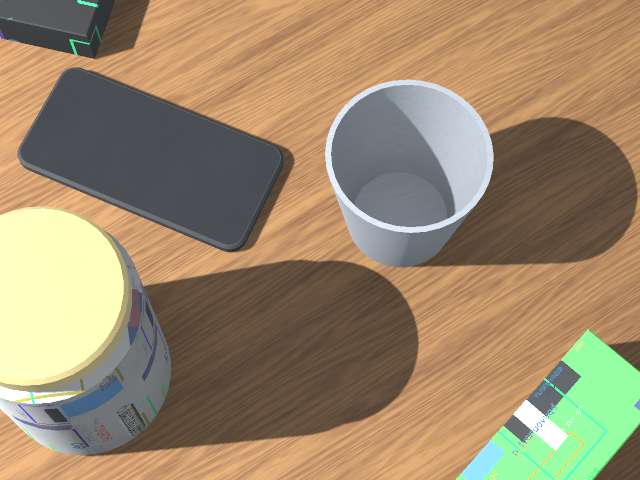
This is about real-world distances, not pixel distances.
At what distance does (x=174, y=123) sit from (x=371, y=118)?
127 mm

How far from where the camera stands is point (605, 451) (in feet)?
2.05

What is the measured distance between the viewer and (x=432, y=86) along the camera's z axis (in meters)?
0.64

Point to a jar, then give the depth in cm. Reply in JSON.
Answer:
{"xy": [75, 334], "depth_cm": 53.9}

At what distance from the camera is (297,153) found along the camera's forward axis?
0.72m

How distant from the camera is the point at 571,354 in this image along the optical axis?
25.31 inches

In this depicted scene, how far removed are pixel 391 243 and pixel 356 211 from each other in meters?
0.04

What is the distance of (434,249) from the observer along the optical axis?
0.67 meters

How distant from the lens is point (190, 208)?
2.308 feet

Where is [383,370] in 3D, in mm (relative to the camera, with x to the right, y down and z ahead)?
(34, 71, 678)

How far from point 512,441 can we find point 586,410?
0.136ft

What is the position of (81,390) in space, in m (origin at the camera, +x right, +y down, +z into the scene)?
(-0.105, 0.066, 0.550)

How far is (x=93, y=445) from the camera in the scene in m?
0.64

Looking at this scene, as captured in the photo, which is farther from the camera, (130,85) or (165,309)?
(130,85)

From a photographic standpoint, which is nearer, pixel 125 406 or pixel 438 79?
pixel 125 406

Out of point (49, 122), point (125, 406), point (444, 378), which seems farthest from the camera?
point (49, 122)

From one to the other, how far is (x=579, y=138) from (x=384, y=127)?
12.8 cm

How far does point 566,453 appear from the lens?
62.5cm

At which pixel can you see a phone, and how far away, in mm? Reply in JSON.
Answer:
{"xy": [152, 159], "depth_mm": 714}
